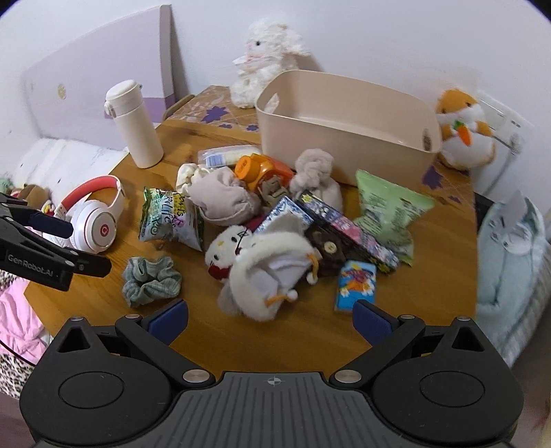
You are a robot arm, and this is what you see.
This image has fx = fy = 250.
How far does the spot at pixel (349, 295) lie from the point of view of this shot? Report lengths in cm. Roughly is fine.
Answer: 28
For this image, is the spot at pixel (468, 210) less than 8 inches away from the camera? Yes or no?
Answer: no
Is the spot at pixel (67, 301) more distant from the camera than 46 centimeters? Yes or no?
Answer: no
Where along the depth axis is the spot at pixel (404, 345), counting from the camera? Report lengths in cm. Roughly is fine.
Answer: 7
